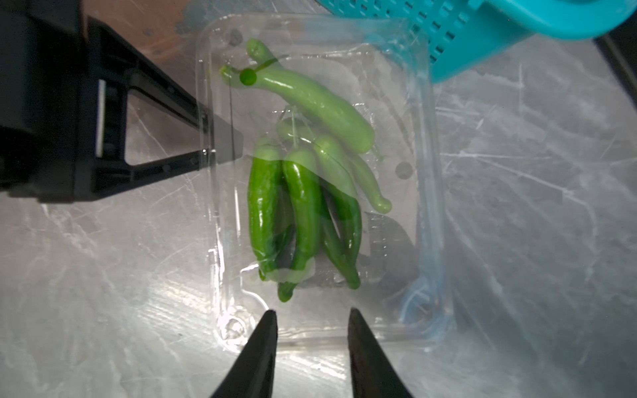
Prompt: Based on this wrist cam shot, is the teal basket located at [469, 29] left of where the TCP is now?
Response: No.

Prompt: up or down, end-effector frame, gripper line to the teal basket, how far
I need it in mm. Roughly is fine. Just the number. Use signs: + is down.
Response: -110

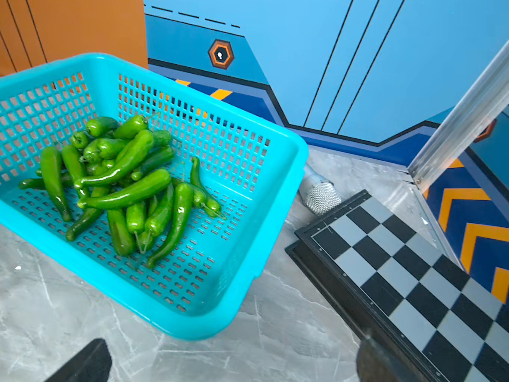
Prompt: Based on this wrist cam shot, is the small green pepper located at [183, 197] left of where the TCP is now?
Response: Yes.

